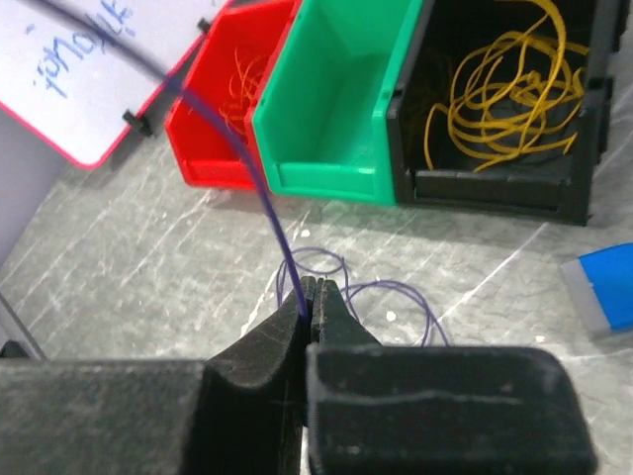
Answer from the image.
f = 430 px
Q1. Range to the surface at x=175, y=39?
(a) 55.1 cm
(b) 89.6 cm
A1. (a) 55.1 cm

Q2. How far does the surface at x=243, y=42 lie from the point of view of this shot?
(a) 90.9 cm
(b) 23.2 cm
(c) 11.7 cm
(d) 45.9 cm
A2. (d) 45.9 cm

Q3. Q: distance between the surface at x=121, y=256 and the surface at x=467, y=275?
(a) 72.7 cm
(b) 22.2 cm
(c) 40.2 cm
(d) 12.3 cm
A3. (c) 40.2 cm

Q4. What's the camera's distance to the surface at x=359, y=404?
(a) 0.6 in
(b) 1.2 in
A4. (b) 1.2 in

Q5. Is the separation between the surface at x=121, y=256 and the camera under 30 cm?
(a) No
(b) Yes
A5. (a) No

